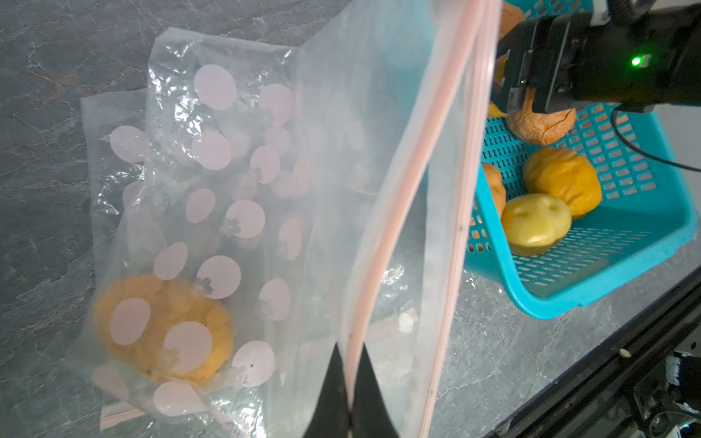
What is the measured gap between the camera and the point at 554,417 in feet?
0.921

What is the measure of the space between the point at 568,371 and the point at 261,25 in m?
0.517

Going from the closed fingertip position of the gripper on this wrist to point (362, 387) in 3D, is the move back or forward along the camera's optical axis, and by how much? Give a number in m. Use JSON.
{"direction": "back", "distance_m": 0.025}

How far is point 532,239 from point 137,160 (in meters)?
0.363

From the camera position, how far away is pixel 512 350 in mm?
280

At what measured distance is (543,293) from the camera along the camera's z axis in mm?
182

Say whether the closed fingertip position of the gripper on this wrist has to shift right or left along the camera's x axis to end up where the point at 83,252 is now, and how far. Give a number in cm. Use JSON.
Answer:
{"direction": "left", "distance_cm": 19.8}

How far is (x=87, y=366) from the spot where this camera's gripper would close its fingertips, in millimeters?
207

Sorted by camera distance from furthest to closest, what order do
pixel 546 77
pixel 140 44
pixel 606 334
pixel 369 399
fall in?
pixel 606 334 > pixel 140 44 > pixel 546 77 > pixel 369 399

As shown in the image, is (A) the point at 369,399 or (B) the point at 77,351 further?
(B) the point at 77,351

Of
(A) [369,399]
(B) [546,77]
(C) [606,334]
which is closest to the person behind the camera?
(A) [369,399]

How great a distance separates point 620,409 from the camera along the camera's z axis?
12.17 inches

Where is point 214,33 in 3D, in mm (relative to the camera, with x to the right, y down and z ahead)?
(-135, -177, 246)

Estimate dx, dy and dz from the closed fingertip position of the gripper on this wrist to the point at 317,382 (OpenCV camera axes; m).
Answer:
(-0.027, 0.084, 0.122)

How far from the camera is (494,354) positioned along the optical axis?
272 millimetres

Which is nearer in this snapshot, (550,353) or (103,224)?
(103,224)

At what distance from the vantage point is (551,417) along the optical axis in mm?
280

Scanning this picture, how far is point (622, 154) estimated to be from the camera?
274mm

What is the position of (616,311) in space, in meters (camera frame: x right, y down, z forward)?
(0.373, 0.117, 0.340)

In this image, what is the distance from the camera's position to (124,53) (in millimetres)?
219

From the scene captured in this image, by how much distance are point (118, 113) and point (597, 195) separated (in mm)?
479

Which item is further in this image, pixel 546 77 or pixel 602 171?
pixel 602 171

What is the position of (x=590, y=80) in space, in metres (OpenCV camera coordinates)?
(0.191, -0.104, 0.193)

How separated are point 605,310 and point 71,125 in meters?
0.619

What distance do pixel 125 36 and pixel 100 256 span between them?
0.612ft

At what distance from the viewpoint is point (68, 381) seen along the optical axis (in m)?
0.170

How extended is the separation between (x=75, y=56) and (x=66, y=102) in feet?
0.138
